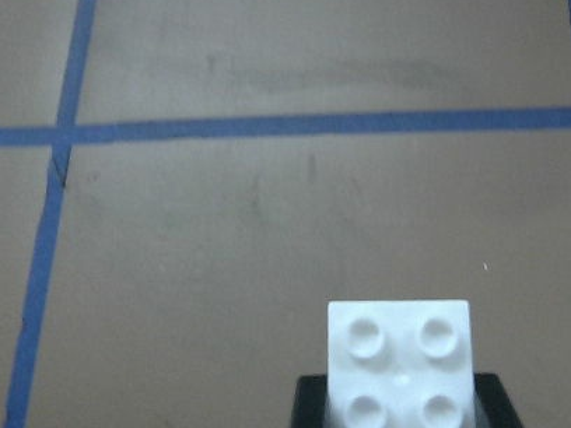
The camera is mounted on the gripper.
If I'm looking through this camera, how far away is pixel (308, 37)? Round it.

30cm.

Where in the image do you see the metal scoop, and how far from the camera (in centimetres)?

I don't see the metal scoop anywhere in the frame.

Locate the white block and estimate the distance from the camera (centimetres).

(402, 375), 14cm

